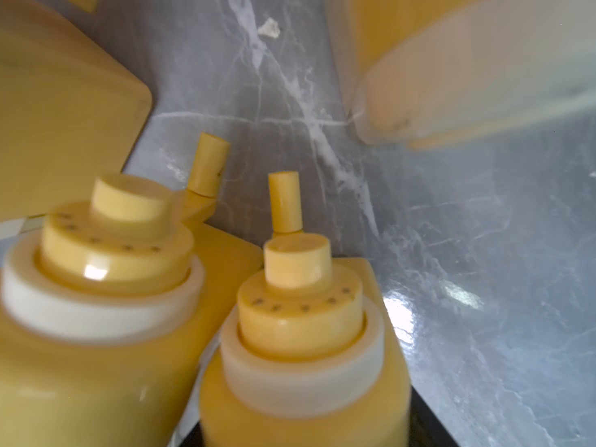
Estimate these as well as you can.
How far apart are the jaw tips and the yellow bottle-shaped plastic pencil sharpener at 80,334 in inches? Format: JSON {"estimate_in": 2.9}
